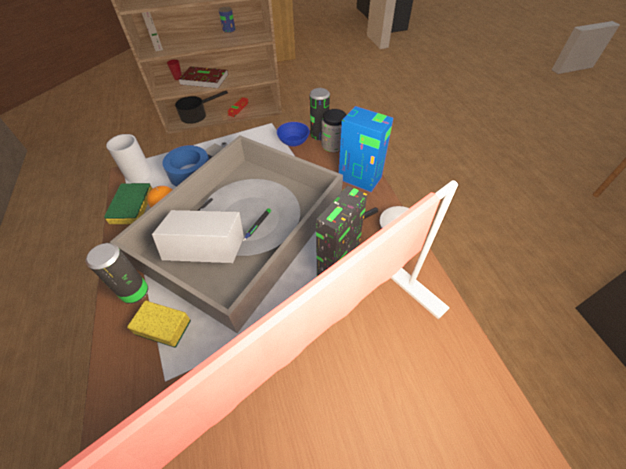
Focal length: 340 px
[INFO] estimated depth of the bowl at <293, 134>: 38.5 inches
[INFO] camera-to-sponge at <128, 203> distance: 31.0 inches
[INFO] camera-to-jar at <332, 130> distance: 34.4 inches
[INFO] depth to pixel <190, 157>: 35.2 inches
